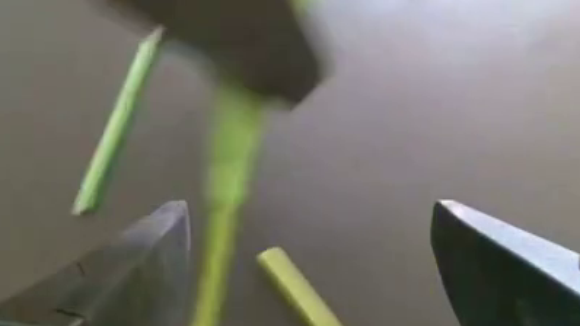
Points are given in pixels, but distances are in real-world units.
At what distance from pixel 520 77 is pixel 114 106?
0.194m

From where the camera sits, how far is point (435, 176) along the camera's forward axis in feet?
0.653

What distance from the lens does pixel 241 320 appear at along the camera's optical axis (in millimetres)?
180

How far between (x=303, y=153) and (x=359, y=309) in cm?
6.9

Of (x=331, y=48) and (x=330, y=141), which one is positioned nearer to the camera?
(x=330, y=141)

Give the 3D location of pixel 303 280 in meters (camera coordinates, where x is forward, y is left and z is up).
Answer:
(0.183, -0.005, -0.044)

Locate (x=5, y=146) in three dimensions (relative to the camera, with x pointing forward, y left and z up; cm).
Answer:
(22.9, 14.1, 0.8)

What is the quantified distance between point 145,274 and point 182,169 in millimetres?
140

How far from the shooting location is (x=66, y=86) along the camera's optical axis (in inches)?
9.54

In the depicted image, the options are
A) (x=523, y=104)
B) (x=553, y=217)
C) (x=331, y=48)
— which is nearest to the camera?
(x=553, y=217)

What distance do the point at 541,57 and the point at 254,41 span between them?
0.181 meters

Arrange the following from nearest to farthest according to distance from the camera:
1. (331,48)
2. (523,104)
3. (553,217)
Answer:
(553,217) < (523,104) < (331,48)

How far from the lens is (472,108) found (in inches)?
8.36

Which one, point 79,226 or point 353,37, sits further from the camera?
point 353,37

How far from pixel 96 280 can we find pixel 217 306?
123mm

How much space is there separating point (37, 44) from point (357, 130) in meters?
0.186

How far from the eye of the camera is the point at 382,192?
19.8 cm

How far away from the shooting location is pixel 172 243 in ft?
0.295

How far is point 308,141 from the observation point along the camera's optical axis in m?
0.213

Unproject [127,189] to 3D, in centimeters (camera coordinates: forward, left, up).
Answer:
(21.0, 7.3, -1.2)

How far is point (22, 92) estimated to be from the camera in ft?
0.800

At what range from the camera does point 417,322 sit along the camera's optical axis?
6.85 inches

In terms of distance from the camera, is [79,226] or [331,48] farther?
[331,48]
